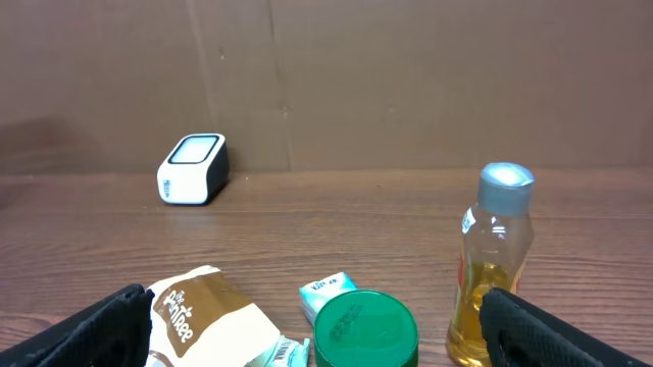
Depth of the jar located at (364,328) from the viewer? [m] Format: JSON -> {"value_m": 0.21}
Depth of the scanner located at (192,169) from the viewer? [m] Format: JSON -> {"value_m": 0.53}
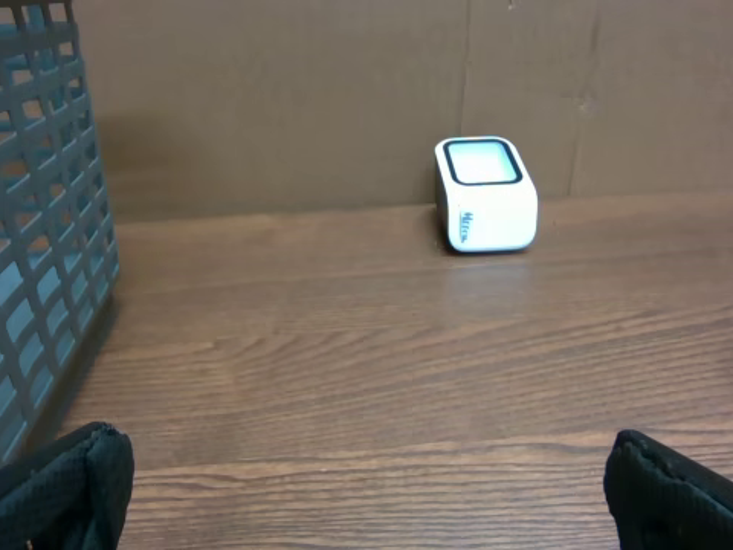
Depth of the scanner located at (486,194) from the viewer? [m] Format: JSON -> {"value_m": 0.48}
Depth of pixel (713,521) from the viewer? [m] Format: JSON -> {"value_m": 0.07}
